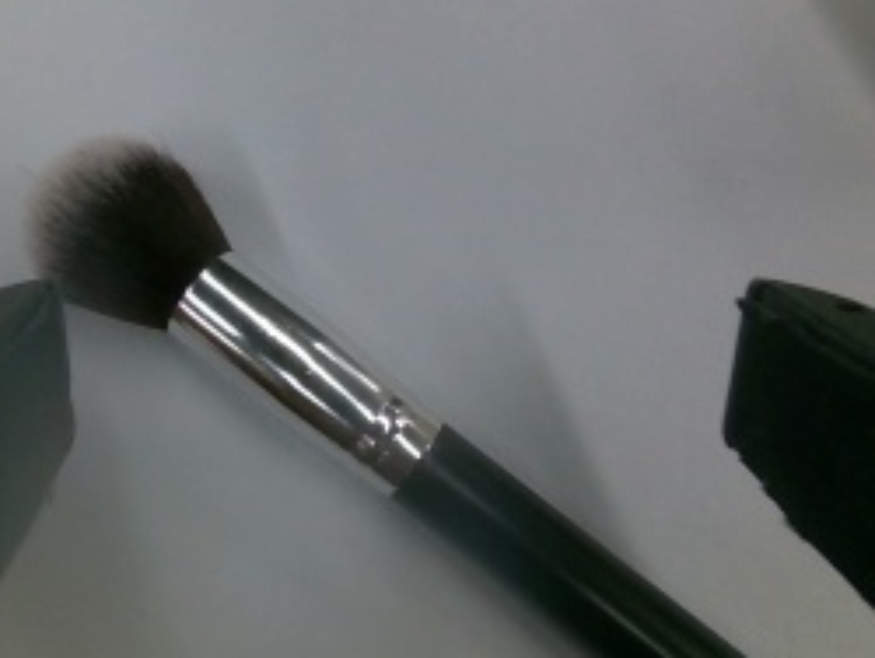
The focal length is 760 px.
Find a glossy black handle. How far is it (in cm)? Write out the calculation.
Location: (470, 498)
Endpoints: (558, 616), (607, 553)
Span in pixels = √((607 − 558)² + (616 − 553)²) = 80 px
True span ≈ 1.4 cm
Distance = focal length × true span / span in pixels = 760 × 1.4 / 80 = 13.3 cm
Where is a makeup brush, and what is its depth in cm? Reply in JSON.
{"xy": [138, 260], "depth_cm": 13.4}
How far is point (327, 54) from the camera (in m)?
0.168
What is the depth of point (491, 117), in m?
0.163
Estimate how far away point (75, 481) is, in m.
0.149
